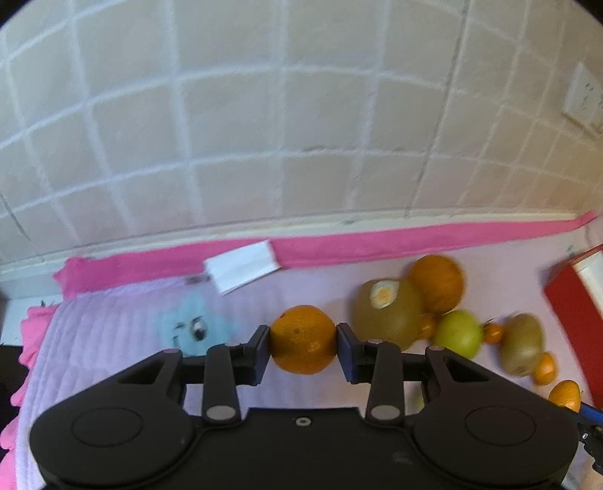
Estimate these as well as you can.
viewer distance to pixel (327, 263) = 0.28 m
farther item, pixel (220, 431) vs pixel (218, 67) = pixel (218, 67)
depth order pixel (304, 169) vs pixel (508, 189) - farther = pixel (508, 189)
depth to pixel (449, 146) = 0.25 m
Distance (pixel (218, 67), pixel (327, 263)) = 0.21 m
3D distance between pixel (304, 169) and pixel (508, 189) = 0.30 m
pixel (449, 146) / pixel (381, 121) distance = 0.09 m
